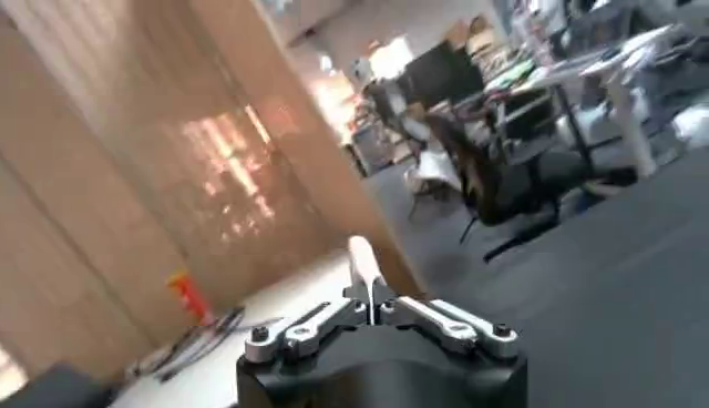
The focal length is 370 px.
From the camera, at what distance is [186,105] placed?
1.342 meters

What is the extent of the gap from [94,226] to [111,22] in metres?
0.787

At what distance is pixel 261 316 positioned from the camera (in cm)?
112.5

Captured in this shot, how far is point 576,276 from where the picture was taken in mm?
538

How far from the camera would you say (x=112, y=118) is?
134.2 centimetres

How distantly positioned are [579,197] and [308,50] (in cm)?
499.0

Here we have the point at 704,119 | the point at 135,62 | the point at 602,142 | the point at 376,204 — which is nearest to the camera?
the point at 376,204

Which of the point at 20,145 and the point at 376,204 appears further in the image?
the point at 20,145

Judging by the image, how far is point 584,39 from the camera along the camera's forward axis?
185.0cm

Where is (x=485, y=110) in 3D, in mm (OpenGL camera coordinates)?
(865, 606, -2353)

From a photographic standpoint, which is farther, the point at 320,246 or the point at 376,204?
the point at 320,246

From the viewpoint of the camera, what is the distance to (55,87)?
1.310 m

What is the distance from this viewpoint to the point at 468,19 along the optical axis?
5984mm

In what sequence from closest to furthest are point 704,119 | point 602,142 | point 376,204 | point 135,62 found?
point 376,204
point 135,62
point 704,119
point 602,142

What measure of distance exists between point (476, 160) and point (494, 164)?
83mm

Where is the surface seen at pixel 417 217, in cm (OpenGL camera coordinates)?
(64.0, -13.3, -358.9)

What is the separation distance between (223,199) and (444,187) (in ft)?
9.651

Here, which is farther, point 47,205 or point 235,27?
point 47,205

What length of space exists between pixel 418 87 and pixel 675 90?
6.176 ft

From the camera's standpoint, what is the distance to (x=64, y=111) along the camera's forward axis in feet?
4.377

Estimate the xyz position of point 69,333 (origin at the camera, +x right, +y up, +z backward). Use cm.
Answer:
(-129.3, -58.9, -166.1)

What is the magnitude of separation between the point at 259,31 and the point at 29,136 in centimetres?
103.3

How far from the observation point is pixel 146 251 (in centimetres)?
148.0
